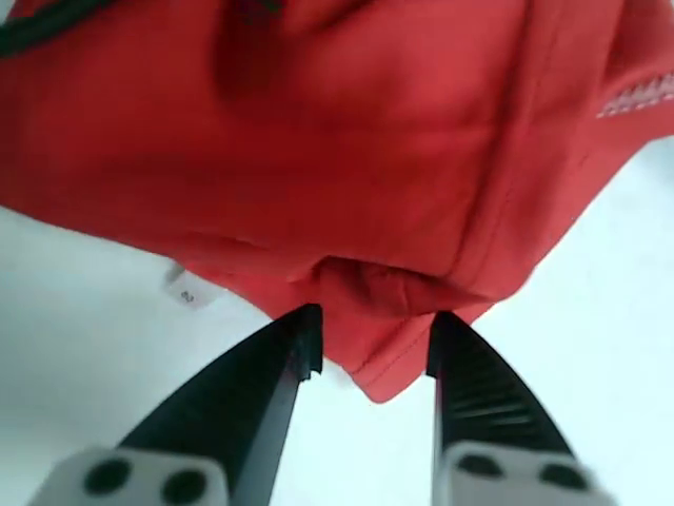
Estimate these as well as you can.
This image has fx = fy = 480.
The estimated depth of pixel x=238, y=429 from the camera is 3.4 inches.
Between the small white tag seen at x=191, y=294 and pixel x=235, y=438, the nearer to the camera turns out to be pixel x=235, y=438.
Of pixel x=454, y=214 and pixel x=652, y=487, nearest the camera position is pixel x=454, y=214.
